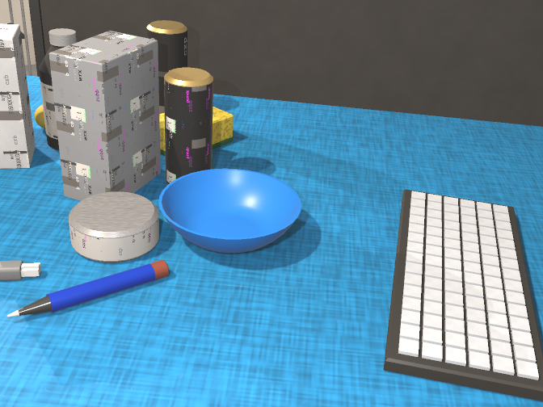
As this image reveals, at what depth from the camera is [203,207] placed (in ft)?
2.331

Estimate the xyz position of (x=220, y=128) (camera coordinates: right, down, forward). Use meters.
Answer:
(-0.067, -0.098, 0.856)

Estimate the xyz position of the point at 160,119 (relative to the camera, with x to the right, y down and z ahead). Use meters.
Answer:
(-0.141, -0.108, 0.837)

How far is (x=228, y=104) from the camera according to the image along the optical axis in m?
1.003

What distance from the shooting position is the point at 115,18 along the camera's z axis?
117.9cm

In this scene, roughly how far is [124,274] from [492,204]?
42.7 centimetres

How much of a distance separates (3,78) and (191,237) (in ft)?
0.969

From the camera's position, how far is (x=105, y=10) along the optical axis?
1.174m

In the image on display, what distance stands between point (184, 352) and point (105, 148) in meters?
0.251

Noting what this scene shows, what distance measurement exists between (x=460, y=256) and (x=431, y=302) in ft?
0.310

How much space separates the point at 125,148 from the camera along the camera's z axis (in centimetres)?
70.8

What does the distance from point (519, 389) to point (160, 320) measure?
0.299 m

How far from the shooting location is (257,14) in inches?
45.39

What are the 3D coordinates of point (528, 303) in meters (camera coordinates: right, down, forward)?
(0.237, 0.092, 0.589)

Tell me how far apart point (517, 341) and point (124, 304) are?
1.112 ft

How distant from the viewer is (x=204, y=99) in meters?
0.705

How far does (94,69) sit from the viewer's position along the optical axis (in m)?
0.638

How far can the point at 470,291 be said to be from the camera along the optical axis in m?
0.595
